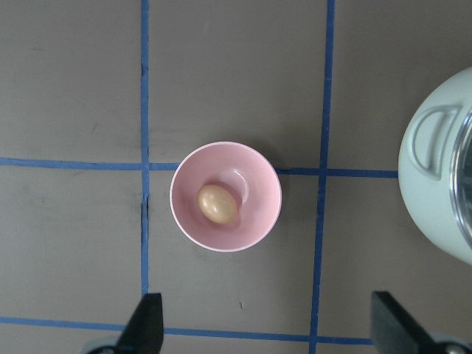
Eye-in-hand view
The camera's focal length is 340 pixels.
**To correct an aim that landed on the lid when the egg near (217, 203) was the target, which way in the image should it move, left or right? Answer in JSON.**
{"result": "left"}

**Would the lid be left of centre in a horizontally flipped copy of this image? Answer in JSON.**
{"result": "yes"}

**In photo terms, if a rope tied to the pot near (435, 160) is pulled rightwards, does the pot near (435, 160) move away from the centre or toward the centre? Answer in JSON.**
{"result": "away from the centre"}

